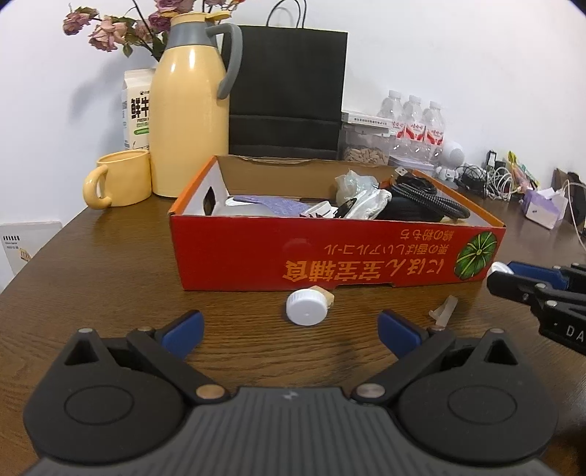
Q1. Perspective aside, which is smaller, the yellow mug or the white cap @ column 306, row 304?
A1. white cap

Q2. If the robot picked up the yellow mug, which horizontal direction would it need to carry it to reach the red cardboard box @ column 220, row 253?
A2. right

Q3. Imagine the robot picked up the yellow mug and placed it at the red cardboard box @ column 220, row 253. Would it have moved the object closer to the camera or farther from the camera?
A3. closer

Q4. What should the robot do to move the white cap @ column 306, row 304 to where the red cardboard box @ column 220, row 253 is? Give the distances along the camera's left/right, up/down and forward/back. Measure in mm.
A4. 64 to the left, then 35 up, then 20 forward

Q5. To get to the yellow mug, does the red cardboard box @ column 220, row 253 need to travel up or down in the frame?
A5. up

